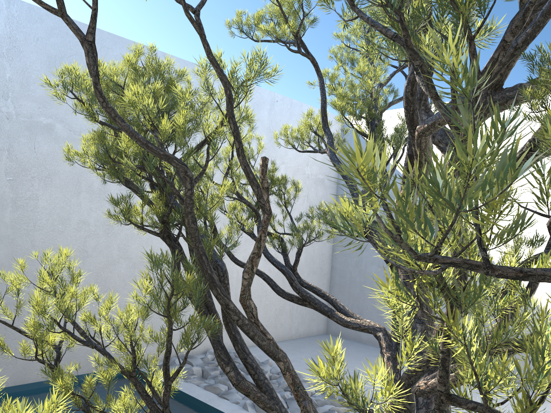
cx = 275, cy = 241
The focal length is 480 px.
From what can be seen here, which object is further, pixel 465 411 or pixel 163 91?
pixel 465 411

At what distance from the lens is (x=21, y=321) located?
3484mm

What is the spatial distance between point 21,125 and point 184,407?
2335 millimetres

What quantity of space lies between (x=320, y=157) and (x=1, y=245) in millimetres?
3614

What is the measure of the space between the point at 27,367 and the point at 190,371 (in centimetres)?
123

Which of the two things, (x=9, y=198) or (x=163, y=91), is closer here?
(x=163, y=91)

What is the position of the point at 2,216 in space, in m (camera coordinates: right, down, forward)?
(-1.92, -0.17, 3.35)

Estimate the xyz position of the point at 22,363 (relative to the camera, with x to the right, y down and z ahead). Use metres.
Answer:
(-1.86, 0.90, 3.51)

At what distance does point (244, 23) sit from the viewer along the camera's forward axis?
7.01 ft

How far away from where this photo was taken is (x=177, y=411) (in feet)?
11.0

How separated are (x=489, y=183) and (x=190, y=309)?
14.6 feet

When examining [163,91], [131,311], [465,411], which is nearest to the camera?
[131,311]

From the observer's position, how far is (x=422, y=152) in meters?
1.33

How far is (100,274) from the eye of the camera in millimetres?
3889

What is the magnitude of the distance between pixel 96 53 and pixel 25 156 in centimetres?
299

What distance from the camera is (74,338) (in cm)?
109

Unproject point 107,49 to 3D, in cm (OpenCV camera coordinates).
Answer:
(-134, -153, 380)

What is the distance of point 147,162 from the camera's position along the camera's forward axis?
964 millimetres

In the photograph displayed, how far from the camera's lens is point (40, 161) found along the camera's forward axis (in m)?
3.50

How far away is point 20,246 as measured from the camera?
3.45m

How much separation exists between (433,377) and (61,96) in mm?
1277

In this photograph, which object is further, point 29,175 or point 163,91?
point 29,175

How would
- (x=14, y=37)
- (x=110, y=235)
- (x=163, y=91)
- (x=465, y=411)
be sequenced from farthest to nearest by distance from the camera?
(x=110, y=235), (x=465, y=411), (x=14, y=37), (x=163, y=91)
